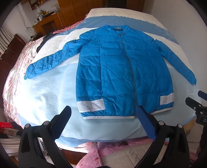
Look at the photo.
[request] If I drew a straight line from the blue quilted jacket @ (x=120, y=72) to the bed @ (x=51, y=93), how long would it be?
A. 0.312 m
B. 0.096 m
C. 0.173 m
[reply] A
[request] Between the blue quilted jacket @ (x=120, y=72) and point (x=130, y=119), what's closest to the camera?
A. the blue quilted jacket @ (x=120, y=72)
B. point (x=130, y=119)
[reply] B
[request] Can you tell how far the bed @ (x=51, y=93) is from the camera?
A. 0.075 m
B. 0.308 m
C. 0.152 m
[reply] B
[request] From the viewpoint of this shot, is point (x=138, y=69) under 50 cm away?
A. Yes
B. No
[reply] A
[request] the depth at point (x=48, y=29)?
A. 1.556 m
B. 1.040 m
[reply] A
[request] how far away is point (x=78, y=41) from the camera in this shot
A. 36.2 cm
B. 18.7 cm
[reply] A
